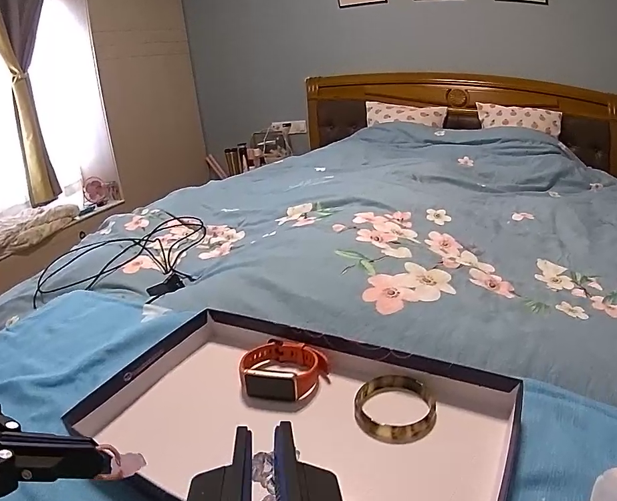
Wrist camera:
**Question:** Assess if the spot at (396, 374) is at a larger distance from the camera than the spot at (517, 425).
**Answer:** Yes

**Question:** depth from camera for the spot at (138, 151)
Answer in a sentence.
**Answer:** From the viewpoint of this photo, the spot at (138, 151) is 8.2 ft away.

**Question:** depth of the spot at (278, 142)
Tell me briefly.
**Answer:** The depth of the spot at (278, 142) is 8.8 ft.

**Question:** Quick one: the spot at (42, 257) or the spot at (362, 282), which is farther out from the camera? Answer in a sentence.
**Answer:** Of the spot at (362, 282) and the spot at (42, 257), the camera is farther from the spot at (42, 257).

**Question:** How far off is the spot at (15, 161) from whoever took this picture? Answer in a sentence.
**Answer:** The distance from the camera to the spot at (15, 161) is 6.8 ft.

